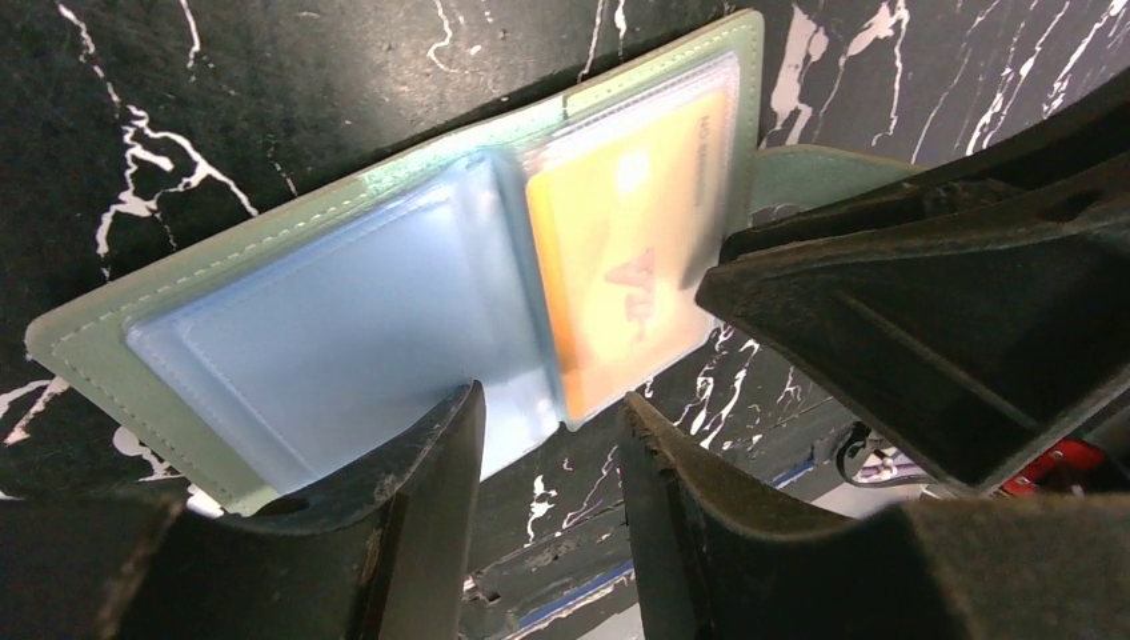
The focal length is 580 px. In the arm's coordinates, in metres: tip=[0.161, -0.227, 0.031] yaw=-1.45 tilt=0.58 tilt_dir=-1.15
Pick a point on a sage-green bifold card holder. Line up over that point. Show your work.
Sage-green bifold card holder: at (272, 350)
Going straight down, the gripper lands at: (528, 374)
Offset right in the image: about -0.055 m
Offset up in the image: about 0.036 m
Image right, in the arm's axes = (cos(yaw), sin(yaw)) = (cos(-1.45), sin(-1.45)) = (0.121, -0.993)
Image up, in the arm's axes = (-sin(yaw), cos(yaw)) = (0.993, 0.121)
Move = offset right * image right + offset up * image up = -0.055 * (0.121, -0.993) + 0.036 * (0.993, 0.121) = (0.029, 0.059) m
Target = tip + move = (0.161, -0.227) + (0.029, 0.059) = (0.190, -0.168) m
Distance to move = sqrt(0.029^2 + 0.059^2) = 0.066 m
Lined up to begin with (within 0.02 m)? 0.066 >= 0.02, so no
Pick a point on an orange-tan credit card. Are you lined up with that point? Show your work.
Orange-tan credit card: at (625, 199)
Going straight down, the gripper lands at: (528, 374)
Offset right in the image: about 0.025 m
Offset up in the image: about 0.046 m
Image right, in the arm's axes = (cos(yaw), sin(yaw)) = (cos(-1.45), sin(-1.45)) = (0.121, -0.993)
Image up, in the arm's axes = (-sin(yaw), cos(yaw)) = (0.993, 0.121)
Move = offset right * image right + offset up * image up = 0.025 * (0.121, -0.993) + 0.046 * (0.993, 0.121) = (0.049, -0.019) m
Target = tip + move = (0.161, -0.227) + (0.049, -0.019) = (0.210, -0.246) m
Distance to move = sqrt(0.049^2 + (-0.019)^2) = 0.053 m
Lined up (within 0.02 m)? 0.053 >= 0.02, so no
